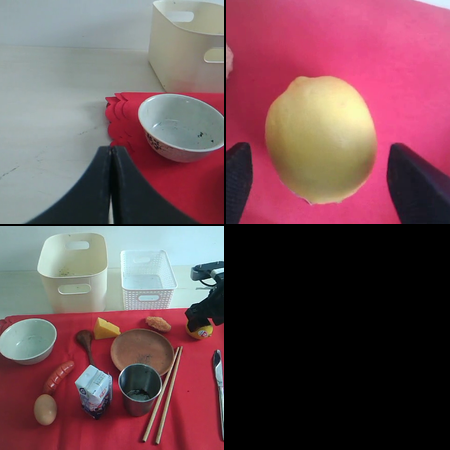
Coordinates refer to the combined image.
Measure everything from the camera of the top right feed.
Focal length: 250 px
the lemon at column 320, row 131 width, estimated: 5.5 centimeters
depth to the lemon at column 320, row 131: 10.8 centimeters
